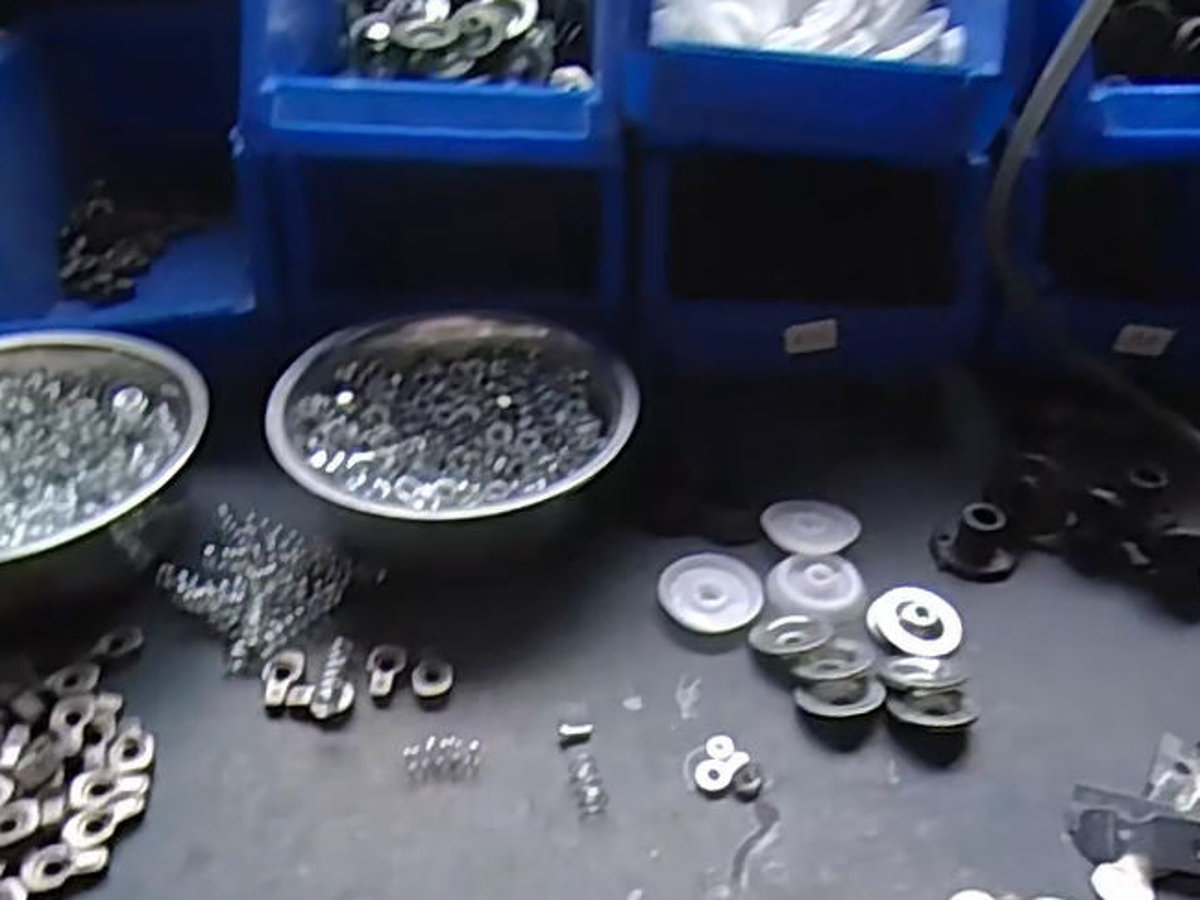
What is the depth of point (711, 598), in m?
0.520
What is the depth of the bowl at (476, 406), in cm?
55.5
